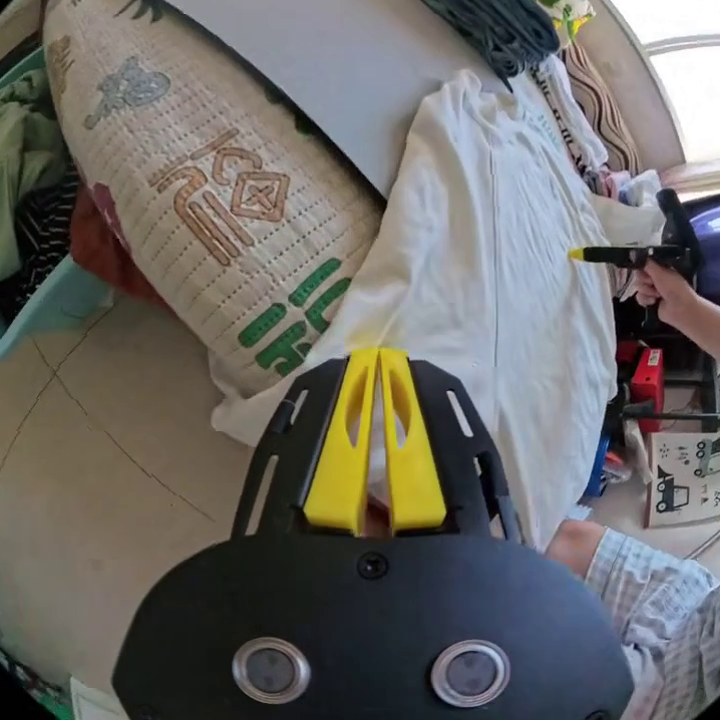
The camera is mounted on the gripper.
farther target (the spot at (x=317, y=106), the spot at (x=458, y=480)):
the spot at (x=317, y=106)
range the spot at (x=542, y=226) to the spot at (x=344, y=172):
27 cm
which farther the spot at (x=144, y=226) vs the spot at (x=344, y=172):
the spot at (x=344, y=172)
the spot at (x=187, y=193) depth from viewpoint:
13 cm
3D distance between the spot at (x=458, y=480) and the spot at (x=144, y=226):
20 cm
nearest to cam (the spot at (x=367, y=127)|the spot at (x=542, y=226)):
the spot at (x=367, y=127)
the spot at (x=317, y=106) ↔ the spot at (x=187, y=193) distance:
10 cm
